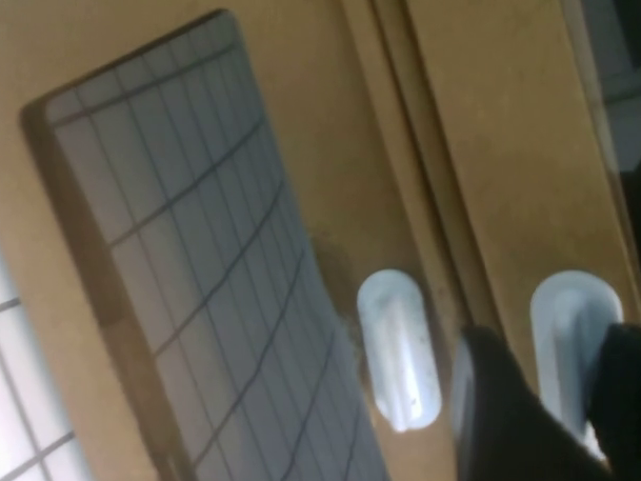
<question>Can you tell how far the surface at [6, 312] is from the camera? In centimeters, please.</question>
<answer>21.2 cm</answer>
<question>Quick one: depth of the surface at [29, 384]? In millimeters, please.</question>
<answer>214 mm</answer>
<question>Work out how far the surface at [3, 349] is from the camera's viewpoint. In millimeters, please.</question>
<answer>209 mm</answer>
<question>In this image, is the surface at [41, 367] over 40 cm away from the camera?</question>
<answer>nope</answer>
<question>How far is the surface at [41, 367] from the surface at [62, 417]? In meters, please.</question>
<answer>0.019 m</answer>
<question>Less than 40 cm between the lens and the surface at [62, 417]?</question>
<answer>yep</answer>
